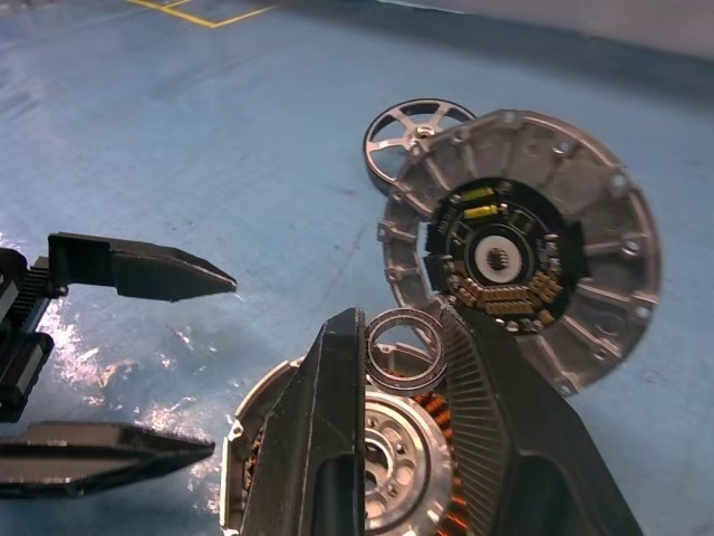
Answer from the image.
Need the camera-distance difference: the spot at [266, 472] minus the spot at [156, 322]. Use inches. -6.8 inches
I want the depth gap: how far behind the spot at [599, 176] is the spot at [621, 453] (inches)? 2.3 inches
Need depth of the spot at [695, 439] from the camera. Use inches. 7.0 inches
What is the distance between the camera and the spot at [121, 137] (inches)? 15.0 inches
